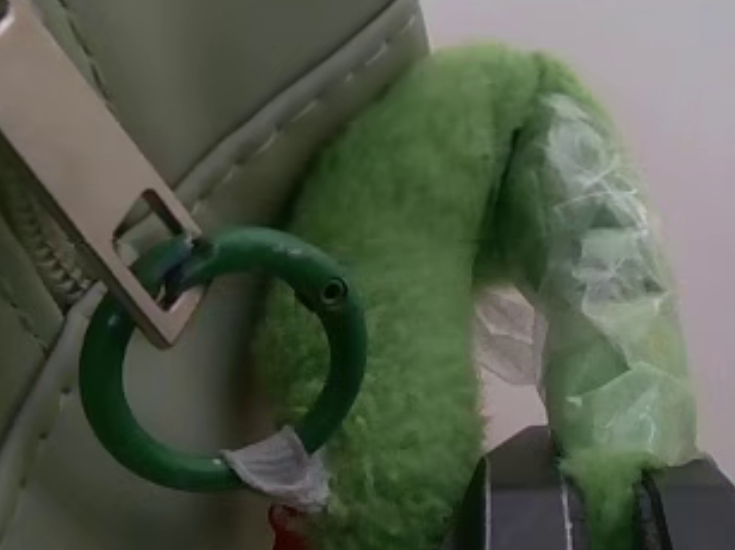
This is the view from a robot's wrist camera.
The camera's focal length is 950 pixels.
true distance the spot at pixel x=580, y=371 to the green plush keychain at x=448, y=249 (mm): 21
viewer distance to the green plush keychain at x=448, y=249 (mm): 99
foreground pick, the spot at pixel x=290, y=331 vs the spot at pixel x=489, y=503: spot at pixel x=489, y=503
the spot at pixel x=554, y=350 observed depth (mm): 88
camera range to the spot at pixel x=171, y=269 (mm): 83
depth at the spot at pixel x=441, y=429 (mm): 88
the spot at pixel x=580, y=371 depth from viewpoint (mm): 85
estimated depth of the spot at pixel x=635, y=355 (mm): 86
